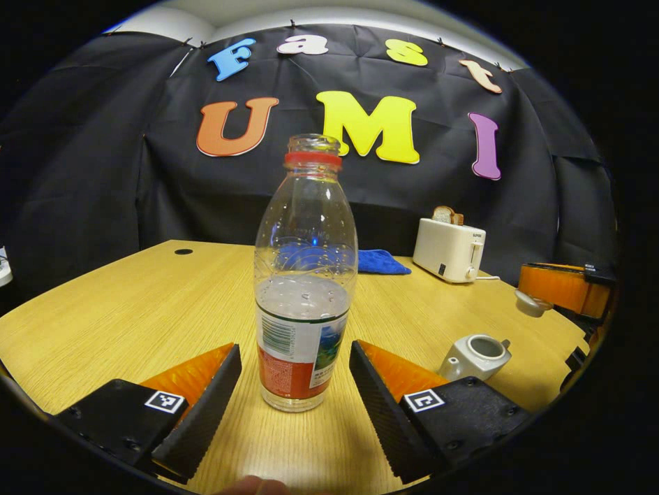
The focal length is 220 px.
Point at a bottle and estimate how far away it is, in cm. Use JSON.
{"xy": [305, 247], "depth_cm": 10.1}
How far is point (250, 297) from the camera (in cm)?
35.3
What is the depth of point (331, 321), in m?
0.111
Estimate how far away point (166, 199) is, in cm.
68.0
